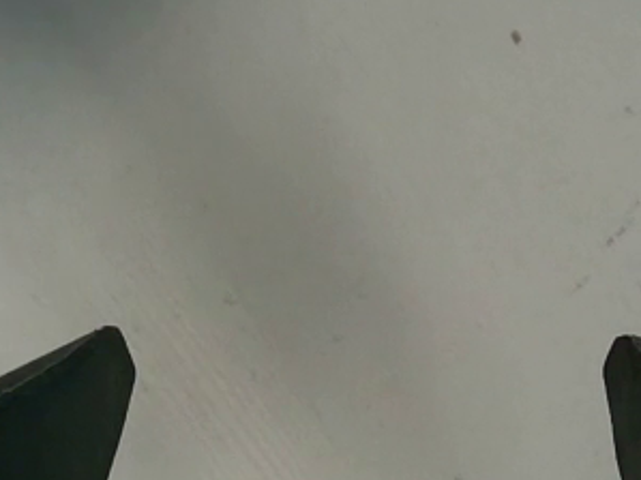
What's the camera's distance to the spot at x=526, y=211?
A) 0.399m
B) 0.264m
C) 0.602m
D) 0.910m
A)
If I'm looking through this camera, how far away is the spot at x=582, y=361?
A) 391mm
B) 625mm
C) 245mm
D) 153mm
A)
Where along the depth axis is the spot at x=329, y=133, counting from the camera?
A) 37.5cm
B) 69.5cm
A)
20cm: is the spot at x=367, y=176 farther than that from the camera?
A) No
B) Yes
B)
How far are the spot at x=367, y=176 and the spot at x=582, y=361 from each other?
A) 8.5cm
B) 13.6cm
B)
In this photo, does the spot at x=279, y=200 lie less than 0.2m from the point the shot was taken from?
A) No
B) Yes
A)
